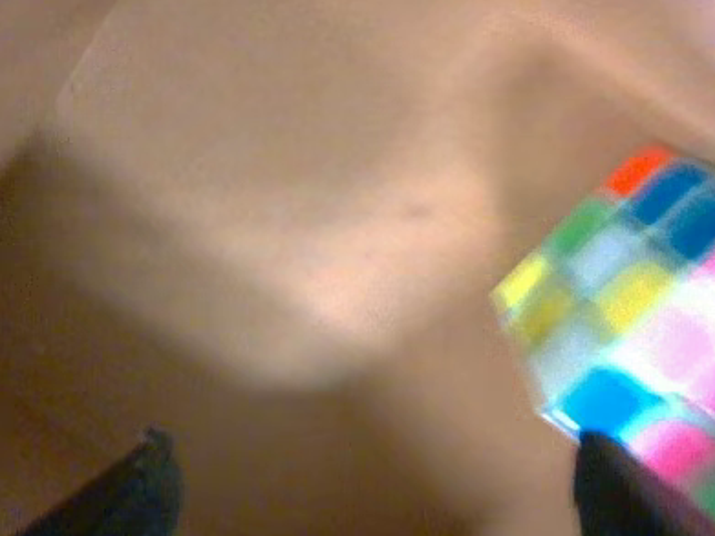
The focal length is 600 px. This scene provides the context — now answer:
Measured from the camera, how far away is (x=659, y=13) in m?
0.14

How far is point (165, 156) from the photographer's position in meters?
0.16

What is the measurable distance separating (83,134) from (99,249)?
32mm

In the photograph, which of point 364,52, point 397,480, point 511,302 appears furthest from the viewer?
point 397,480

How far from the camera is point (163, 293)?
0.17m

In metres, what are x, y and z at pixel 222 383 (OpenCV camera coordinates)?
(-0.041, 0.035, 0.181)

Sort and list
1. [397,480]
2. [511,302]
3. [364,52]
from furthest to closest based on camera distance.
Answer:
[397,480]
[511,302]
[364,52]

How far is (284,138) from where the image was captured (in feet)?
0.51

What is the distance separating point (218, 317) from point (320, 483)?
0.220 ft

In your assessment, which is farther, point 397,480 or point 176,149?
point 397,480

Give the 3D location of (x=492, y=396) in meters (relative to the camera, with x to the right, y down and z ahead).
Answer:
(0.041, 0.039, 0.180)

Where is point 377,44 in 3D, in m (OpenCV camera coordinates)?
(0.005, -0.055, 0.144)

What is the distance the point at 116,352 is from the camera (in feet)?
0.58

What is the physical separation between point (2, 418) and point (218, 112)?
0.383 feet

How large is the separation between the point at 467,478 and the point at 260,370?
75mm

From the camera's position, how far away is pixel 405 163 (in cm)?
15.6

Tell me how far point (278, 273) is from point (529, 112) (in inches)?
3.15

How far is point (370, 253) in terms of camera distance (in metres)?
0.17

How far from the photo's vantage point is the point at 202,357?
7.01 inches

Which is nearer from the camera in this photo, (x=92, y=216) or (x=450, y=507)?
(x=92, y=216)

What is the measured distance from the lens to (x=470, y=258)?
0.543ft

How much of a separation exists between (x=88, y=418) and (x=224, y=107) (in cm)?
10.7
